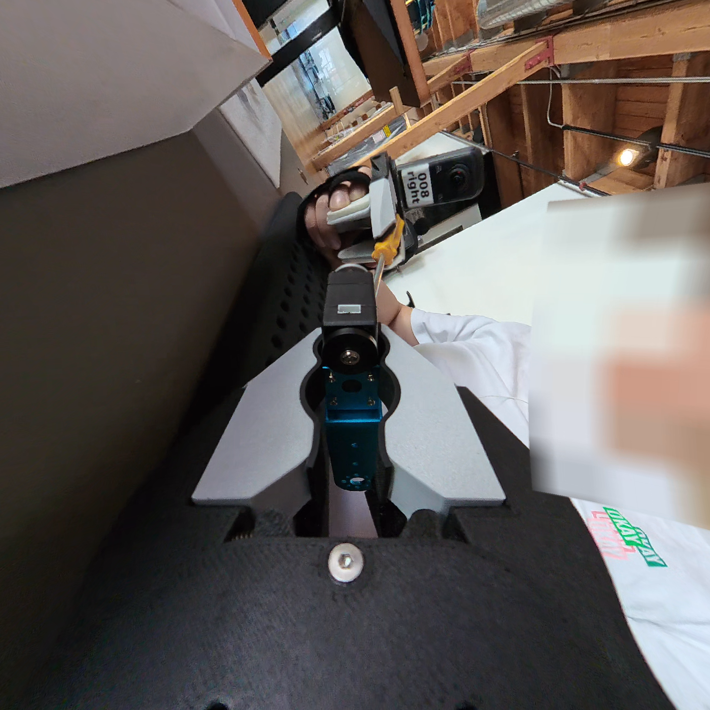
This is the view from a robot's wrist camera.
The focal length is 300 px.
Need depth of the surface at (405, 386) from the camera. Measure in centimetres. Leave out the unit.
9.4
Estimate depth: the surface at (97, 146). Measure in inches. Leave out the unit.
5.3
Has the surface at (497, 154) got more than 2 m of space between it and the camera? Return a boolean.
True
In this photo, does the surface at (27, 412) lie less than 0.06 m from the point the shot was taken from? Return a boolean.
False
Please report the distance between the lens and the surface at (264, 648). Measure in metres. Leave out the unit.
0.041
